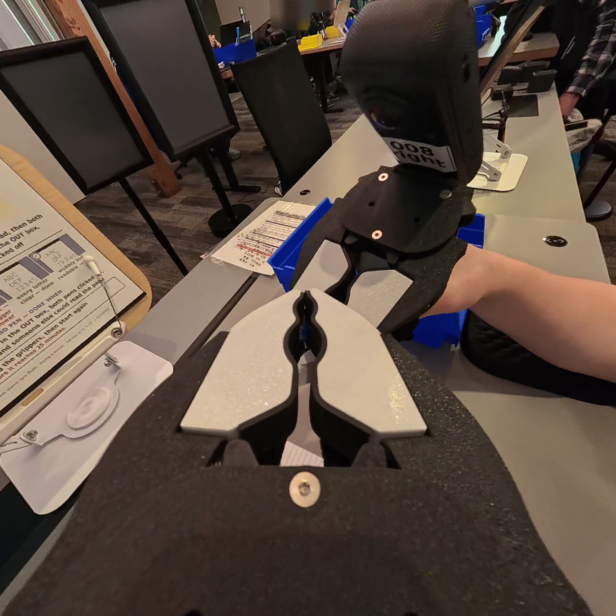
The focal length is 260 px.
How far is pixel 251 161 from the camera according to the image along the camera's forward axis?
9.779 feet

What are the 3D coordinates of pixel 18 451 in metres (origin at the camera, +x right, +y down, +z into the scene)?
(-0.421, 0.209, 0.376)

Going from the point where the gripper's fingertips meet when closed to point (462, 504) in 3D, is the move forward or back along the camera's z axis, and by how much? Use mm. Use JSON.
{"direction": "back", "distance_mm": 96}

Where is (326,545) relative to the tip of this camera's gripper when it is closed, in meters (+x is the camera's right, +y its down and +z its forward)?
(0.004, 0.047, -0.102)

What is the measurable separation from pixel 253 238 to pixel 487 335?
530 millimetres

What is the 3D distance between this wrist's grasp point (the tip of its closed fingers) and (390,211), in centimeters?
7.2

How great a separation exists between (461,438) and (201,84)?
37.49 inches

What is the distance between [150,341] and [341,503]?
20.84 inches

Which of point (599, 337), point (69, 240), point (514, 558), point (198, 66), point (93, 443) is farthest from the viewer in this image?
point (198, 66)

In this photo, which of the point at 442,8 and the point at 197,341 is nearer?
the point at 442,8

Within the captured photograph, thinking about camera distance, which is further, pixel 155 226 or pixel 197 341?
pixel 155 226

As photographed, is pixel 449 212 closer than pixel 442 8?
No

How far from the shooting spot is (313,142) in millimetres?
1208

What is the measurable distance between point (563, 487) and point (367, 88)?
1.277ft

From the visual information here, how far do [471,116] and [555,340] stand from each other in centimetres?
25.0

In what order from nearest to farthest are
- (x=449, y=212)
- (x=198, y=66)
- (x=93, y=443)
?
(x=449, y=212), (x=93, y=443), (x=198, y=66)

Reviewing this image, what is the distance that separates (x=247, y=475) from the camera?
2.01 inches

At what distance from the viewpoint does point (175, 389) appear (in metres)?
0.073

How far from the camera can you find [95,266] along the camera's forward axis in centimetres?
29.9

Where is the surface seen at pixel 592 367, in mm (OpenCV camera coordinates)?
(293, 62, 266)

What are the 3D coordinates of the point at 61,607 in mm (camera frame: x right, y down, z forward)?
(-35, 42, 36)

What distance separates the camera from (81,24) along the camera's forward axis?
70.82 inches

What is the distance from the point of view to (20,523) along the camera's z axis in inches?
12.57

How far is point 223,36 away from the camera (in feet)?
6.484

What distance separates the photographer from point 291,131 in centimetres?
109.3

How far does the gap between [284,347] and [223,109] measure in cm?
92.6

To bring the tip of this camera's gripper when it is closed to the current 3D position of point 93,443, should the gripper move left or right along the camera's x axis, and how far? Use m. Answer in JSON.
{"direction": "left", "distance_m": 0.303}
